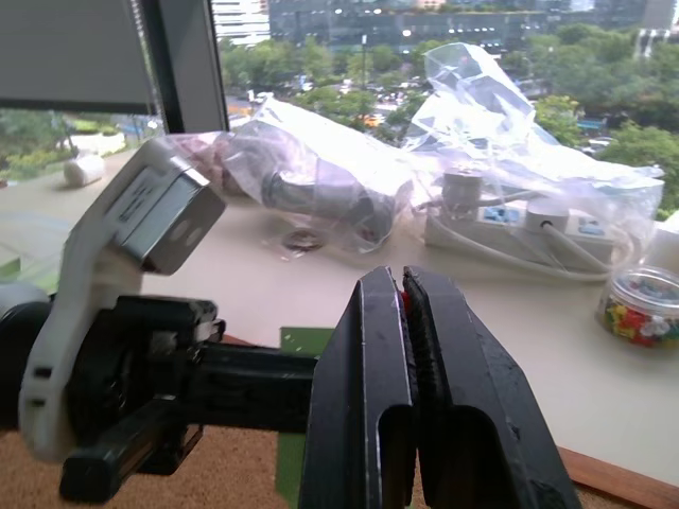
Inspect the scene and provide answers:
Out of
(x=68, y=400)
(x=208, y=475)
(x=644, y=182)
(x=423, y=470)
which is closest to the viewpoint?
(x=423, y=470)

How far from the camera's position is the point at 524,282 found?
1.277 feet

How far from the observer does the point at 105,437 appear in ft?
0.346

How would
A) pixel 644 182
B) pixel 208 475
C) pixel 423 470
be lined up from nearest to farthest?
pixel 423 470
pixel 208 475
pixel 644 182

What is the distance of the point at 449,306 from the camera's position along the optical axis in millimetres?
76

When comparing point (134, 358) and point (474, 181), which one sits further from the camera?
point (474, 181)

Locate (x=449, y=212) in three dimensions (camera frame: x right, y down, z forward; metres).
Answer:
(0.112, -0.040, 0.411)

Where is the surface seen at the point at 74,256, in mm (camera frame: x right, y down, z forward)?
(-83, 1, 131)

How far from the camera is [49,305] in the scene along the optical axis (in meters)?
0.142

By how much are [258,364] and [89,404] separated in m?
0.051

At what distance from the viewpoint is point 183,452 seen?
0.132 m

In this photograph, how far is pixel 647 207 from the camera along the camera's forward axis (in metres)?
0.371

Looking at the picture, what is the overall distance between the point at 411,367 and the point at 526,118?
1.464ft

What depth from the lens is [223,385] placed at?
12.4cm

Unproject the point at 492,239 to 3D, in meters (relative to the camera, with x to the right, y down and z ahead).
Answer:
(0.153, -0.014, 0.405)

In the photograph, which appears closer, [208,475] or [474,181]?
[208,475]

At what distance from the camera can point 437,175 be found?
433 mm

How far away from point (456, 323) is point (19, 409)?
0.128m

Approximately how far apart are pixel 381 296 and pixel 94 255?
0.101 metres

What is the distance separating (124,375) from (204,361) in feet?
0.082

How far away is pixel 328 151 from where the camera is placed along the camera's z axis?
1.495 ft

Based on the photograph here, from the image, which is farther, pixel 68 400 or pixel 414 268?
pixel 68 400

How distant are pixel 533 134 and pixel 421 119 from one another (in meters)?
0.118
